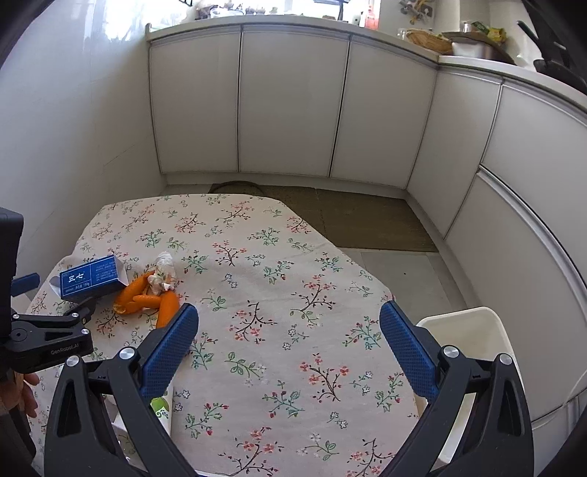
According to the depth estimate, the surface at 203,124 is 80.2 centimetres from the camera.
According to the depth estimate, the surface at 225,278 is 29.8 centimetres from the camera.
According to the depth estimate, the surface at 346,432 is 16.5 centimetres from the camera.
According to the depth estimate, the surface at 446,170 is 68.3 centimetres from the camera.
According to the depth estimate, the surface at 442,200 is 72.6 centimetres from the camera.
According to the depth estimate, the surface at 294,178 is 100.9 centimetres from the camera.
